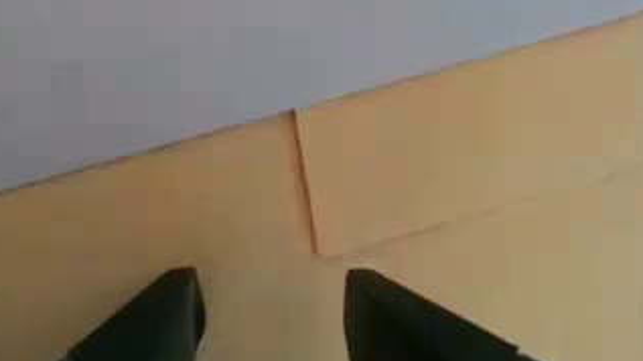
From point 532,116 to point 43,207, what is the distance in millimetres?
97

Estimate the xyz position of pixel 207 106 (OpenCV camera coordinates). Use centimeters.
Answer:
(-1.9, -1.2, 10.9)

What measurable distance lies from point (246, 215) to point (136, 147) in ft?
0.075

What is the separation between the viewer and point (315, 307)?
121mm

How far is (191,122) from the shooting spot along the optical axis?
10.7 centimetres

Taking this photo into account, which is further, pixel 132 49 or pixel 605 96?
pixel 605 96

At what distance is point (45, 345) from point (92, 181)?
0.089 ft

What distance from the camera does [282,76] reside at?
0.379ft

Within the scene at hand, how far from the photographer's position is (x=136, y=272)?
0.105m

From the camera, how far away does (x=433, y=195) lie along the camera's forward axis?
0.130 m

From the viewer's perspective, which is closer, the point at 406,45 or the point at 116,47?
the point at 116,47

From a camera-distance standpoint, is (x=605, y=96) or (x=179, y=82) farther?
(x=605, y=96)

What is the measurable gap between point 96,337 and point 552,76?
0.354ft

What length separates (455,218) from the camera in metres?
0.133

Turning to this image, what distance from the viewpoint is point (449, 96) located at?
133 mm

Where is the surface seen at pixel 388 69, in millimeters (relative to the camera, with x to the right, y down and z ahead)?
(12, -20, 127)

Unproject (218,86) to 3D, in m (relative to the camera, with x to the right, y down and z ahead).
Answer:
(-0.018, -0.016, 0.110)

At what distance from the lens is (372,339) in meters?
0.092

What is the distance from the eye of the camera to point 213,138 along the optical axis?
0.112 metres

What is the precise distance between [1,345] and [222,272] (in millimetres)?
38

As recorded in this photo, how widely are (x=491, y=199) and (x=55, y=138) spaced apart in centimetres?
8.4
